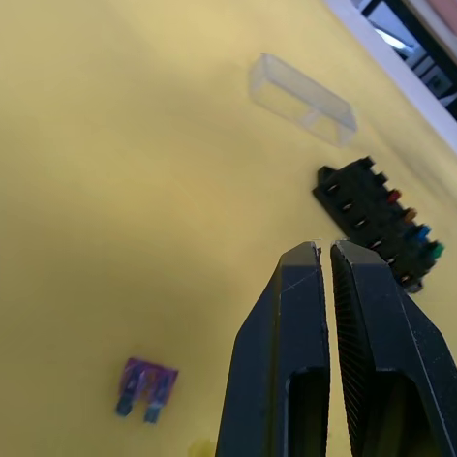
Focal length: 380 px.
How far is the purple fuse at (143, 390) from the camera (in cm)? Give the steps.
True size ≈ 1.7 cm
Edges: (120, 384), (167, 397)
Size in the image = √((167 − 120)² + (397 − 384)²) = 49 px
Distance from the camera = focal length × true size / size in the image = 380 × 1.7 / 49 = 13.2 cm
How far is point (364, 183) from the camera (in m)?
0.262
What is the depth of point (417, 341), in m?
0.063
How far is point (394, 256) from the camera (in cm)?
25.6
